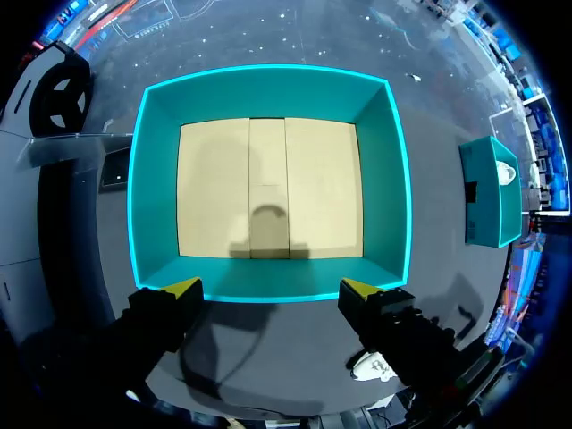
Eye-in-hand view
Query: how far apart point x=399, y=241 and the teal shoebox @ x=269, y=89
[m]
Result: Around 0.290 meters
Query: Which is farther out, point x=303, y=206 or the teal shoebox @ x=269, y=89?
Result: Point x=303, y=206
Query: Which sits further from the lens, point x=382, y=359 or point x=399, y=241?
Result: Point x=382, y=359
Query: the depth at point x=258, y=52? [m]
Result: Around 0.326 meters
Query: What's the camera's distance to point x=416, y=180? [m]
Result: Around 0.345 meters
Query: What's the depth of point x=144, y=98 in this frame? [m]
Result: Around 0.189 meters
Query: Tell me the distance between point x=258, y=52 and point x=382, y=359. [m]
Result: Around 0.789 meters
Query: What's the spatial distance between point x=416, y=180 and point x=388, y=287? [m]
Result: Around 0.282 meters
